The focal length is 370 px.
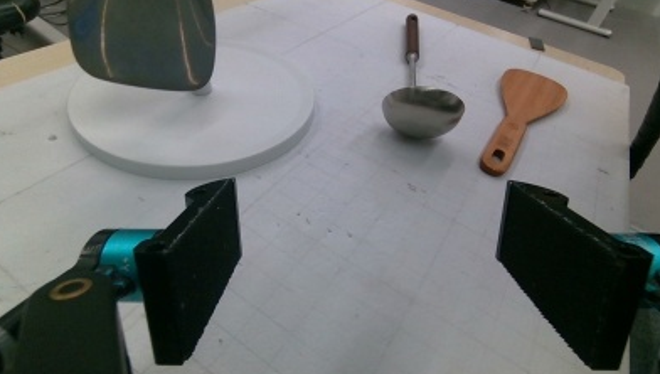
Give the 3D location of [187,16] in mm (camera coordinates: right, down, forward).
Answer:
(-97, -117, 248)

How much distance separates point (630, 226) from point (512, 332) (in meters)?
0.169

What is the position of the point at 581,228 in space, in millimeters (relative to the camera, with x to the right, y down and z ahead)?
(52, 9, 75)

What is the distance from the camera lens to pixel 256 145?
28.9cm

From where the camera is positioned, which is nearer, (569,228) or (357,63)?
(569,228)

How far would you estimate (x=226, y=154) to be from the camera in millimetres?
279

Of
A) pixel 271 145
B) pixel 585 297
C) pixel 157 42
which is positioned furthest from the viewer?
pixel 271 145

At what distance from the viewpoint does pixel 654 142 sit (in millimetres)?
332

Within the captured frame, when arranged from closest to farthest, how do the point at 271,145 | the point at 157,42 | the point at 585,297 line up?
1. the point at 585,297
2. the point at 157,42
3. the point at 271,145

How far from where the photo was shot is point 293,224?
0.253 meters

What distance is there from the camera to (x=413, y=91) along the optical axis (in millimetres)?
297

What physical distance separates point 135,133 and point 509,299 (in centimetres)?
29.3

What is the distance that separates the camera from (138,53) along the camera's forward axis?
0.249 meters

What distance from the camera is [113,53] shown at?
0.244 meters

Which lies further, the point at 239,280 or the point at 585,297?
the point at 239,280

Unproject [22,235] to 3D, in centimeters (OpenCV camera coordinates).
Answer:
(-18.7, 2.9, 22.3)

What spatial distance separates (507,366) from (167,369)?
0.594 feet

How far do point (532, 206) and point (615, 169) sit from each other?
0.344 meters

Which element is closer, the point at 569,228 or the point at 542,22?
the point at 569,228

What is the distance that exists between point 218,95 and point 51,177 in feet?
0.470

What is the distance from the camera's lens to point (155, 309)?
0.219ft

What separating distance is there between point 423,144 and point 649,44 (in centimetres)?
332.5

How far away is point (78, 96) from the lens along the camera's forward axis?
30.6 centimetres
